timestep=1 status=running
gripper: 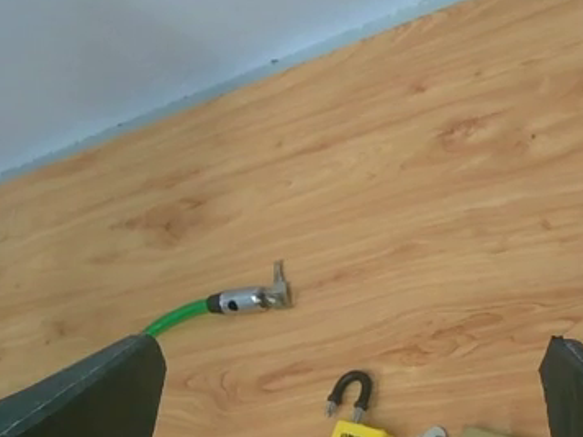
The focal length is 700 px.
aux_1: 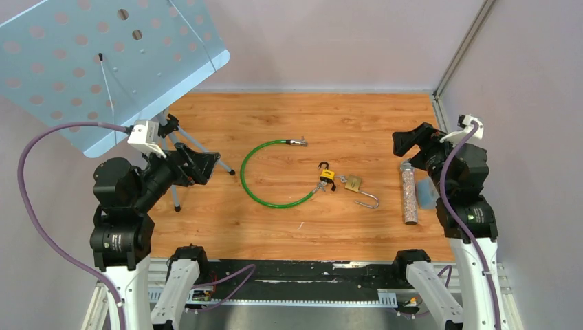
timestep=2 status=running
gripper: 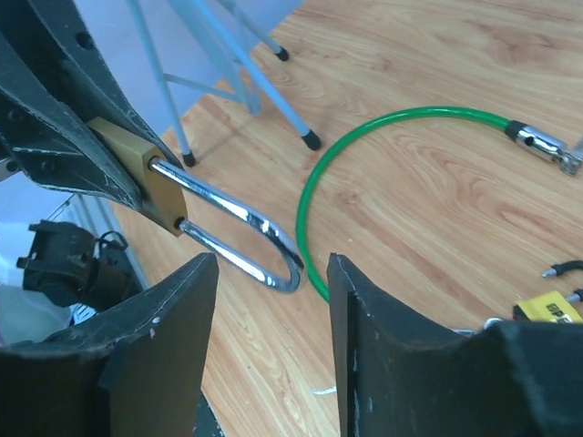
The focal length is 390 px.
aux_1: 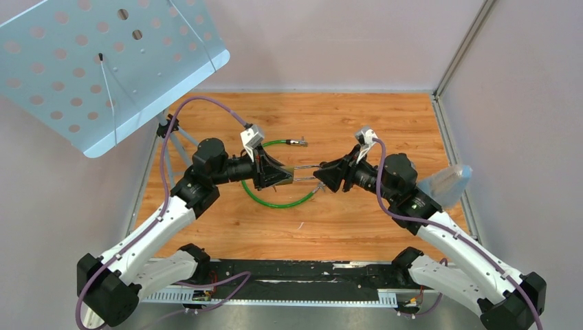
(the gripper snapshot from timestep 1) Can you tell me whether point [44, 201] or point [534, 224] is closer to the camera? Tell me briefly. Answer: It's point [534, 224].
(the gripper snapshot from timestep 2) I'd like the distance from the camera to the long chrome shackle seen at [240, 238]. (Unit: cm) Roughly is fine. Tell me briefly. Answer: Close to 52 cm.
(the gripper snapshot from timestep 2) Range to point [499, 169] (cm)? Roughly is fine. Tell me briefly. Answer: Around 41 cm.
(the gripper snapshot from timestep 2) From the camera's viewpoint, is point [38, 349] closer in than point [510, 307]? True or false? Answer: true
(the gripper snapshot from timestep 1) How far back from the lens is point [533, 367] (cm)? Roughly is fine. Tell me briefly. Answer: It's about 46 cm away.
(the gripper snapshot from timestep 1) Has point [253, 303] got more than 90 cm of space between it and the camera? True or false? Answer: false
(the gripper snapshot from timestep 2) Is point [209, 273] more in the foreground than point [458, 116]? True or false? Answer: true
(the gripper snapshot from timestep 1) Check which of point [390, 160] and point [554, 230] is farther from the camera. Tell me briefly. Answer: It would be point [390, 160].
